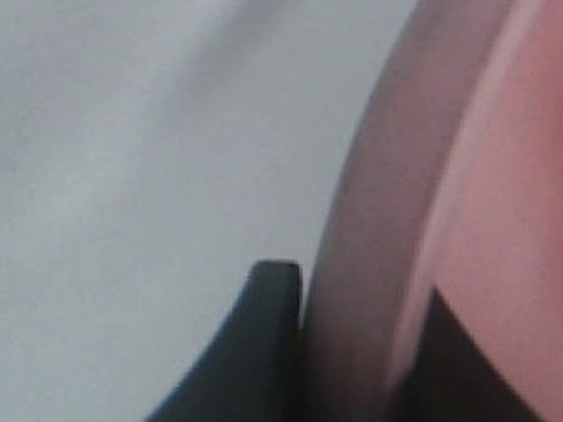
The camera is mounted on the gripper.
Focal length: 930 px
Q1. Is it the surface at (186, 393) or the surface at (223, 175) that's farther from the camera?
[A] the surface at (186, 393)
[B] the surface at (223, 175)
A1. [B] the surface at (223, 175)

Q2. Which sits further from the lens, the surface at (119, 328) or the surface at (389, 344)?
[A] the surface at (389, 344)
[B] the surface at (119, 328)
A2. [B] the surface at (119, 328)

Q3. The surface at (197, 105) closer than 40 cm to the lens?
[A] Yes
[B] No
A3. [A] Yes

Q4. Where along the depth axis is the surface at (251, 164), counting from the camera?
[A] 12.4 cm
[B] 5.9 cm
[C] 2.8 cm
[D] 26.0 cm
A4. [D] 26.0 cm

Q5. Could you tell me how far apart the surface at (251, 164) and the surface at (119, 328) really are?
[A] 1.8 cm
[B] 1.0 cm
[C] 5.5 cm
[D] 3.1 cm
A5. [C] 5.5 cm

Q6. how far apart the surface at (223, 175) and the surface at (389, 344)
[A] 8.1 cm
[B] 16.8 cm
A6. [B] 16.8 cm

